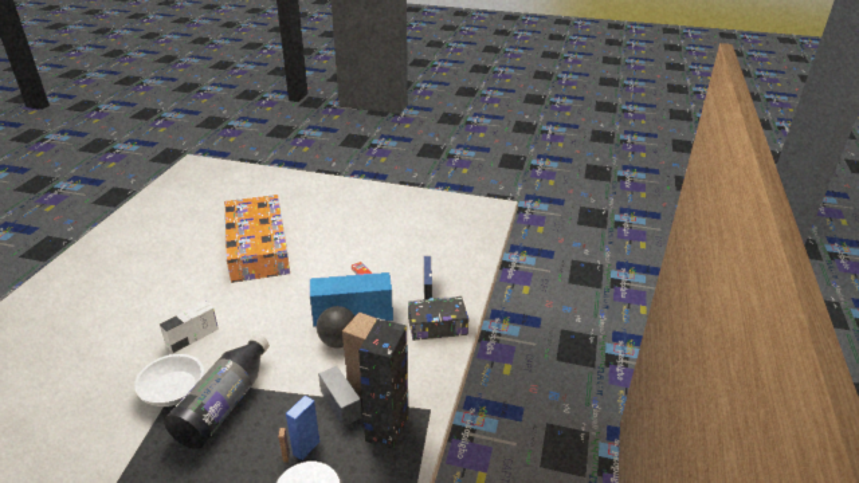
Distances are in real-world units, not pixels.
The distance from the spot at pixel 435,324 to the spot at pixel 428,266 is 126 millimetres.
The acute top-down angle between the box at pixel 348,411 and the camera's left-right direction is 58°.
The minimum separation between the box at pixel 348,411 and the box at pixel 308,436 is 38 millimetres.
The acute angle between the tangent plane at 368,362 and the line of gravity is 0°.
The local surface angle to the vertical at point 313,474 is 90°.
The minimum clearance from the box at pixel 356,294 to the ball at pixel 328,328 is 8 millimetres.
